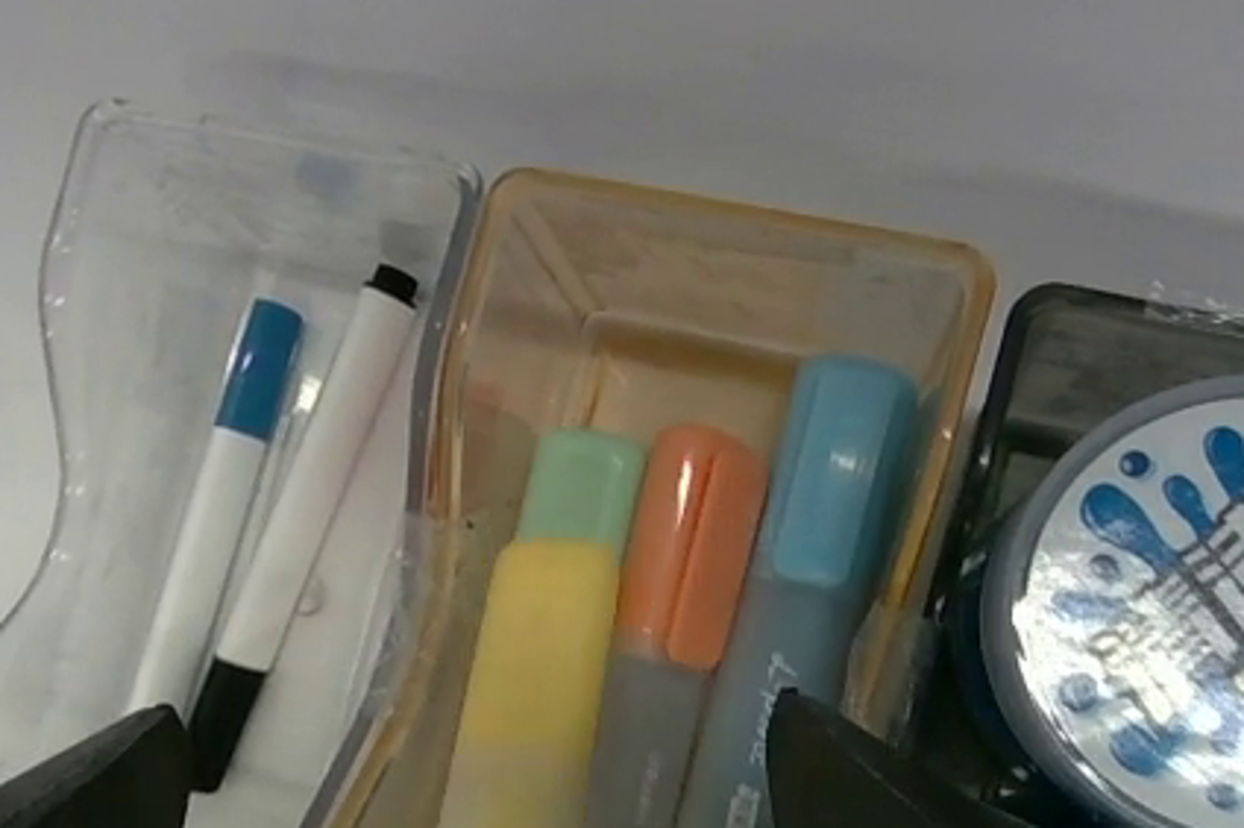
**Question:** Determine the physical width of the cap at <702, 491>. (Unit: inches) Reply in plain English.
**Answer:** Edge to edge, the cap at <702, 491> spans 0.9 inches.

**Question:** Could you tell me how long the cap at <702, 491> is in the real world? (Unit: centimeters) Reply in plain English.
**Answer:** In the real world, the longest dimension of the cap at <702, 491> is about 4.2 centimeters.

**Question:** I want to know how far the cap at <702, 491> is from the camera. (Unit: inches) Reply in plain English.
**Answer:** In this image, the depth of the cap at <702, 491> is roughly 8.3 inches.

